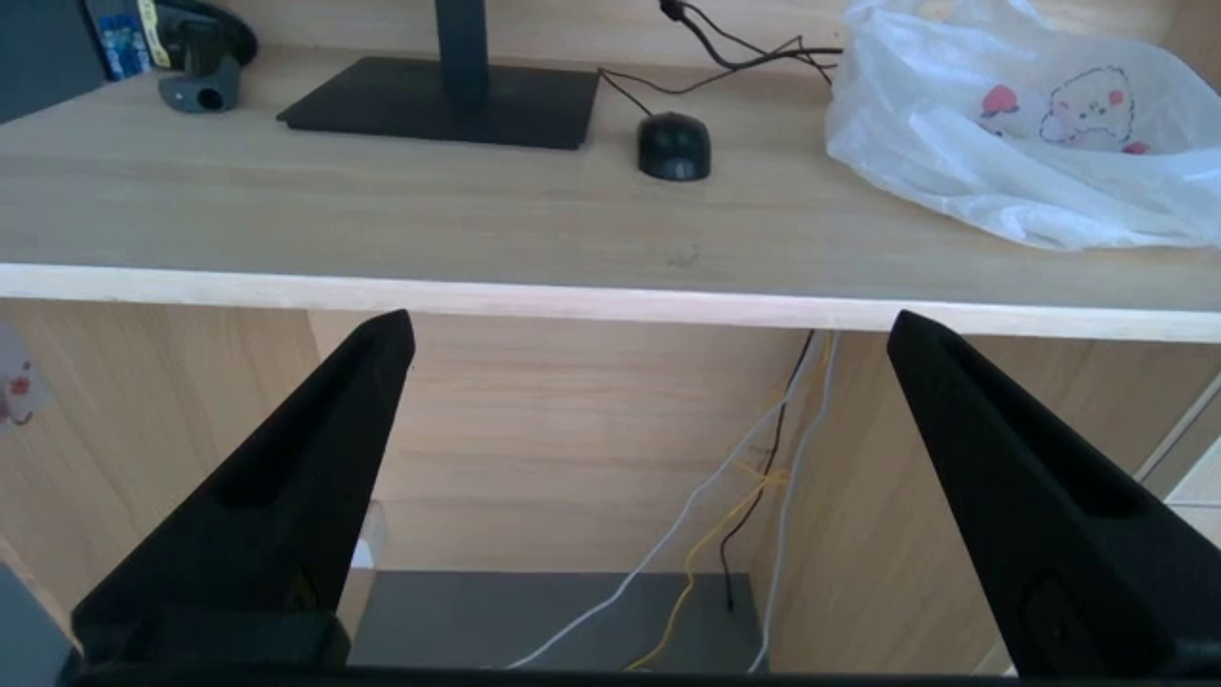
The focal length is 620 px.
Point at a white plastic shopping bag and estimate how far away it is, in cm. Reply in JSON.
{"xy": [1033, 126], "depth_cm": 52.7}
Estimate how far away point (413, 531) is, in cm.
117.5
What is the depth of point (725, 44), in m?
0.687
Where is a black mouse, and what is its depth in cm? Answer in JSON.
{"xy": [672, 134], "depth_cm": 42.5}
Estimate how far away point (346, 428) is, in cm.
10.0
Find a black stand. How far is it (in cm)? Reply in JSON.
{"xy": [455, 98], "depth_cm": 51.4}
